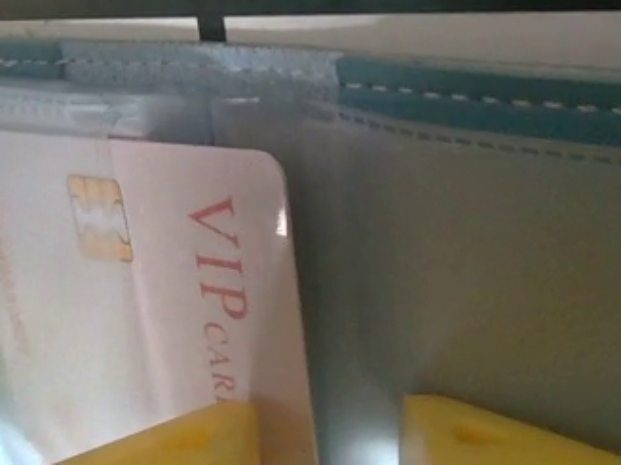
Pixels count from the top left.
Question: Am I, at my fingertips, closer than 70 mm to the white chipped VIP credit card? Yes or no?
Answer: yes

